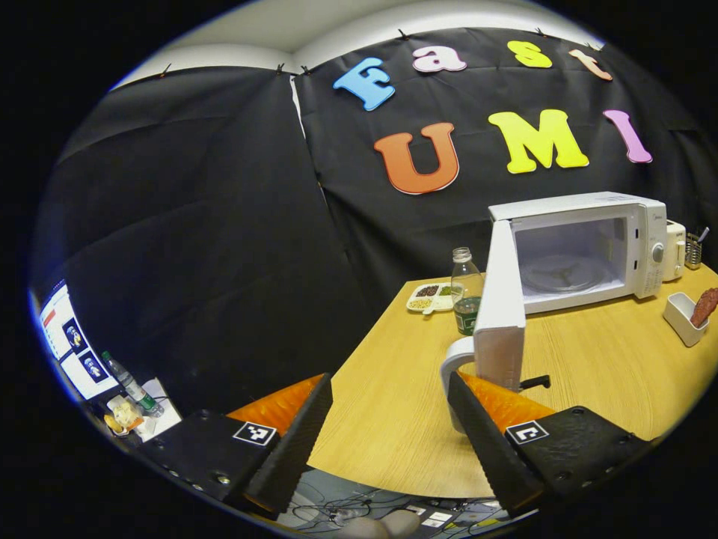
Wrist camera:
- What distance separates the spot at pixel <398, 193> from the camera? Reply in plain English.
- I'd estimate 83.7 centimetres.
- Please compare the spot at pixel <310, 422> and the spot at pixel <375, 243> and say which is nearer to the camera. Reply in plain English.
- That would be the spot at pixel <310, 422>.
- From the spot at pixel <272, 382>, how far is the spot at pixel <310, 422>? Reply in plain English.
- ~78.9 centimetres
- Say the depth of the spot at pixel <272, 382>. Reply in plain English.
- Its depth is about 73.0 centimetres.
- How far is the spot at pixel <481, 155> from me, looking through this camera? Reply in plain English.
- The depth is 67.3 centimetres.
